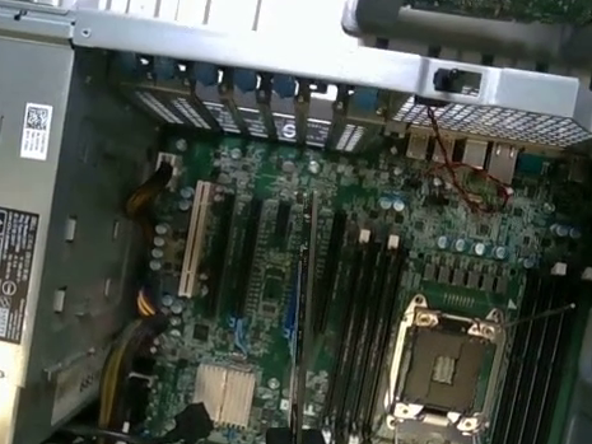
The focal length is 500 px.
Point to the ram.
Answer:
[302, 314]

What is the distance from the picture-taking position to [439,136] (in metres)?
0.35

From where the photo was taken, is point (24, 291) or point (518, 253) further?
point (518, 253)

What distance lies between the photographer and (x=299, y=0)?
15.67 inches

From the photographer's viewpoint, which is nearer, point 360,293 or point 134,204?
point 134,204

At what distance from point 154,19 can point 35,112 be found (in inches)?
2.79

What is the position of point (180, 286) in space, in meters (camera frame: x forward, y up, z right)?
(0.361, -0.048, -0.085)

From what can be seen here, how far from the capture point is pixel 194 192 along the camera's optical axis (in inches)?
14.73

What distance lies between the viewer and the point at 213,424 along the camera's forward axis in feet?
1.10

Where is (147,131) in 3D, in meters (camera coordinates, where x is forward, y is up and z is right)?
(0.346, 0.063, -0.104)

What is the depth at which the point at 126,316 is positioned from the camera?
14.47 inches

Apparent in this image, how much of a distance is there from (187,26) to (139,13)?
0.20 meters

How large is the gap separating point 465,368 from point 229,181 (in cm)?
22.2

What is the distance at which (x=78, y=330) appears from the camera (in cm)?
28.2

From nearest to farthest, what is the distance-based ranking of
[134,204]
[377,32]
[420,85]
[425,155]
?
[420,85] → [134,204] → [425,155] → [377,32]

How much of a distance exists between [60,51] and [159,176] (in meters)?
0.10

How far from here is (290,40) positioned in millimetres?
225

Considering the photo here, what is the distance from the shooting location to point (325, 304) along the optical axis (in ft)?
1.21
